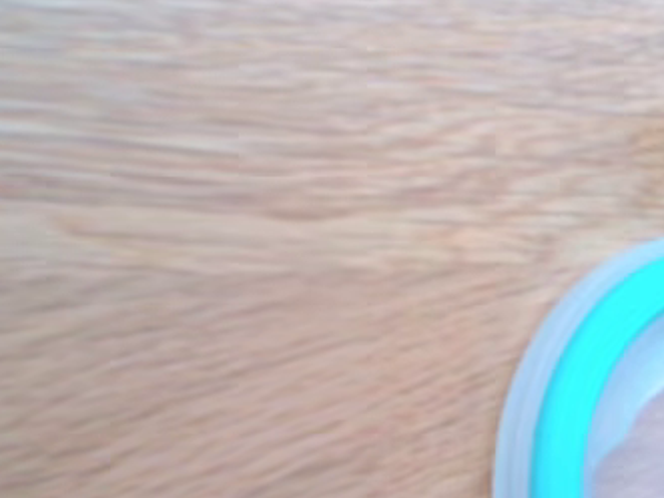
**Give me the range from the camera to the surface at <498, 478>. Answer in a sentence.**
Along the camera's viewing axis, the surface at <498, 478> is 15.7 cm out.

**Give me the range from the camera to the surface at <155, 91>. Answer in a sentence.**
Along the camera's viewing axis, the surface at <155, 91> is 14.5 cm out.

**Give me the range from the camera to the surface at <175, 424>. Answer in a sentence.**
Along the camera's viewing axis, the surface at <175, 424> is 14.1 cm out.

**Give me the range from the camera to the surface at <402, 438>. Answer in a sentence.**
Along the camera's viewing axis, the surface at <402, 438> is 15.3 cm out.

**Give me the range from the camera to the surface at <291, 75>. Answer in a sentence.**
Along the camera's viewing axis, the surface at <291, 75> is 15.2 cm out.

**Give me the range from the camera to the surface at <31, 306>. Answer in a sentence.**
Along the camera's viewing axis, the surface at <31, 306> is 13.6 cm out.

**need distance the surface at <155, 91> to the surface at <402, 438>
Answer in a sentence.**
The 3D distance between the surface at <155, 91> and the surface at <402, 438> comes to 5.3 cm.

